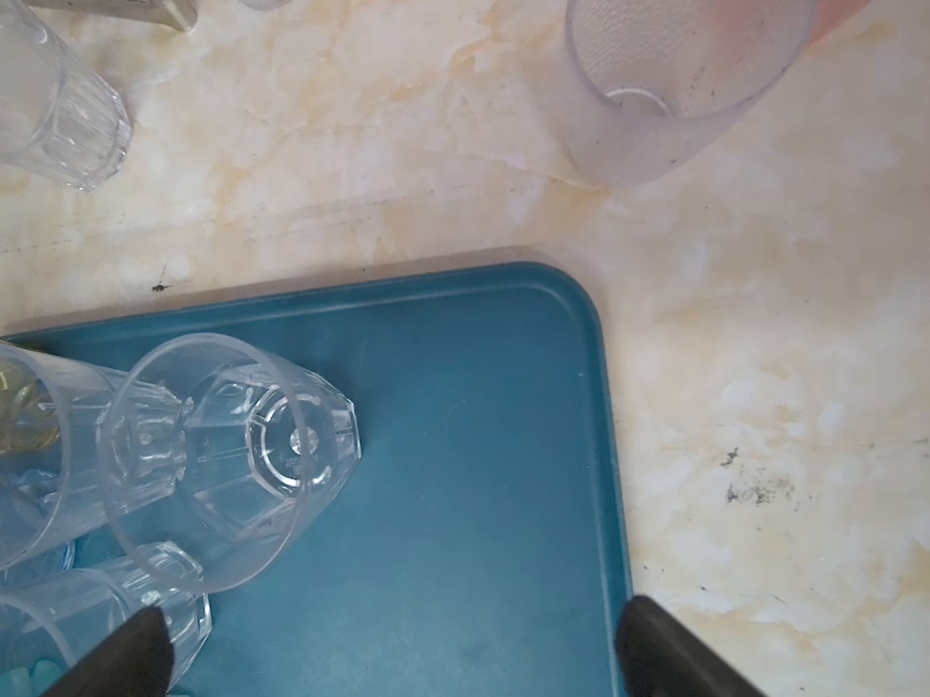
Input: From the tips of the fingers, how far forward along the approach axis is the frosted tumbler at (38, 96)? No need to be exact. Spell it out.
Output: twenty-one centimetres
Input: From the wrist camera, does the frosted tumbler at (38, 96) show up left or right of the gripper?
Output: left
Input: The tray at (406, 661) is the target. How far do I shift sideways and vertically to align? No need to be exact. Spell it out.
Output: right zero centimetres / down fourteen centimetres
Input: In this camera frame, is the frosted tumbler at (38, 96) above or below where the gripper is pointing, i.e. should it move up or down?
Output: up
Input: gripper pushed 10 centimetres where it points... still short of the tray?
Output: no
